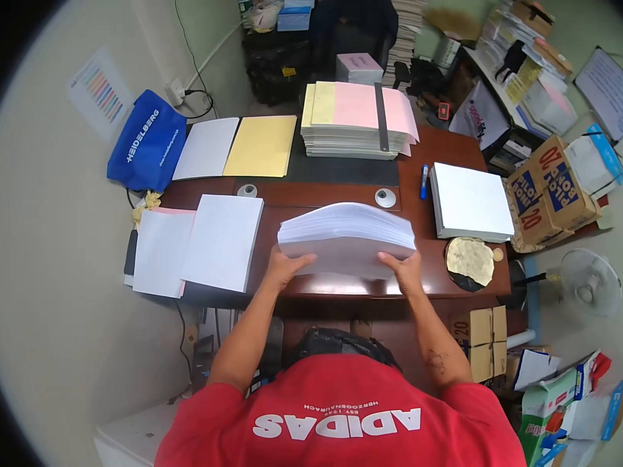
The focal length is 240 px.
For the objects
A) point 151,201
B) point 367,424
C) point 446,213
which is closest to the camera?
point 367,424

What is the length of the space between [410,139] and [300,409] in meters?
0.730

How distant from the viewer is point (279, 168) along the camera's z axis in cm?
75.4

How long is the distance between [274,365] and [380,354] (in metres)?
0.517

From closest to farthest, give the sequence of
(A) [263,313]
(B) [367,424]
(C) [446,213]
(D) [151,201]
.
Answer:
(B) [367,424] < (A) [263,313] < (C) [446,213] < (D) [151,201]

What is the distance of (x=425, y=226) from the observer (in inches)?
26.88

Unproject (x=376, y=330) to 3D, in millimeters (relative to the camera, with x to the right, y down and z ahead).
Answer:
(367, 562, 1262)

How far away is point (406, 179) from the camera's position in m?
0.736

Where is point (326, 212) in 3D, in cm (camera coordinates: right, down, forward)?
(2.9, -4.1, 46.4)

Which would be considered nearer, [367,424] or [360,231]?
[367,424]

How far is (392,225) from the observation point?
45.0 cm

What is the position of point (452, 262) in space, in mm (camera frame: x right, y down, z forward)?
(423, 84, 627)

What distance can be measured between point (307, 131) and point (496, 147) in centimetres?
138.5

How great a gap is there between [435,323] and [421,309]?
0.139ft

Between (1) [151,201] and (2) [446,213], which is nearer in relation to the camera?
(2) [446,213]

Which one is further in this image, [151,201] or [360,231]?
[151,201]

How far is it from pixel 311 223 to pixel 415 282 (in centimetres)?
24.6

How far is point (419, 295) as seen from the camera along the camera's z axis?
1.461 ft

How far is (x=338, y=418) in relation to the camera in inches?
8.17

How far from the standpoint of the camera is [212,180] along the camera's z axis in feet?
2.500

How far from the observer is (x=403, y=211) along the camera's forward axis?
0.698m

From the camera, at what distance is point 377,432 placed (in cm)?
17.8

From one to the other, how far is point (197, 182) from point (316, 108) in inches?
18.43
